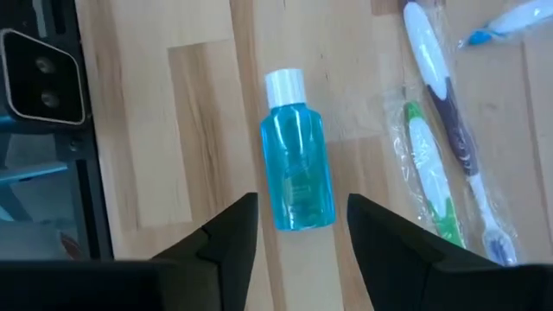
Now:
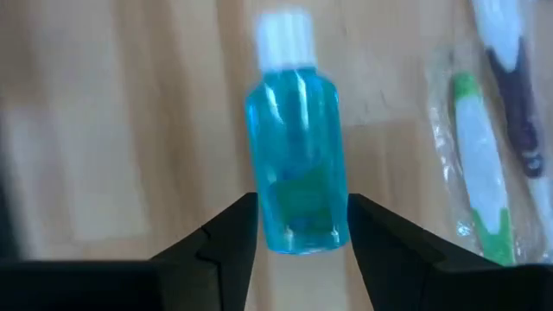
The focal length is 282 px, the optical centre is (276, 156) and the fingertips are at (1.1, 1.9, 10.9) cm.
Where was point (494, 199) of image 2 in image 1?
[441, 192]
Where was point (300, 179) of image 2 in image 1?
[296, 178]
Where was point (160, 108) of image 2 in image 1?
[201, 133]
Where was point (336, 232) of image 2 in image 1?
[324, 214]
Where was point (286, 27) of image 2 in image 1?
[285, 78]
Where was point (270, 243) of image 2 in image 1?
[276, 224]
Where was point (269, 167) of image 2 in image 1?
[275, 171]
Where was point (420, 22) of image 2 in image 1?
[380, 69]
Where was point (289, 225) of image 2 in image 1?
[290, 210]
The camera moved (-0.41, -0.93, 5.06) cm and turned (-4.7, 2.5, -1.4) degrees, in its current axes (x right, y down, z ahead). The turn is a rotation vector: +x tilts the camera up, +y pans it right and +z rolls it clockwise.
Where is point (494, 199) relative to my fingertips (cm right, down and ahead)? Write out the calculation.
Same point in image 1: (441, 192)
Lens distortion: small
With the camera's turn undone = (441, 192) rotated by (4.7, -2.5, 1.4) degrees = (423, 172)
Disparity in x = 423 - 494 = -71 px
Pixels from centre = 423 - 276 = 147 px
Depth = (focal length * move right - pixels from centre * move ahead) / disparity = (282 * (-0.41) - 147 * 5.06) / (-71) = (-115.62 - 743.82) / (-71) = -859.44 / (-71) = 12.1 cm
Right of the camera: about 9.5 cm
Down from the camera: about 1.8 cm
From the fingertips = (right, down, depth) - fingertips = (9.5, 1.8, 12.1) - (1.1, 1.9, 10.9) = (8.4, -0.1, 1.2) cm
Between the fingers? no
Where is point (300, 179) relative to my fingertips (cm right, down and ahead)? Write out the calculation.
Same point in image 1: (296, 178)
Lens distortion: small
With the camera's turn undone = (296, 178) rotated by (4.7, -2.5, 1.4) degrees = (283, 155)
Disparity in y = 155 - 179 = -24 px
Pixels from centre = 155 - 156 = -1 px
Depth = (focal length * move down - pixels from centre * move ahead) / disparity = (282 * (-0.93) - (-1) * 5.06) / (-24) = (-262.26 - (-5.06)) / (-24) = -257.2 / (-24) = 10.7 cm
Right of the camera = (x - centre x) * depth / focal length = (300 - 276) * 10.7 / 282 = 0.9 cm
Down from the camera = (y - centre y) * depth / focal length = (179 - 156) * 10.7 / 282 = 0.9 cm
From the fingertips = (right, down, depth) - fingertips = (0.9, 0.9, 10.7) - (1.1, 1.9, 10.9) = (-0.2, -1.0, -0.2) cm
Between the fingers? yes
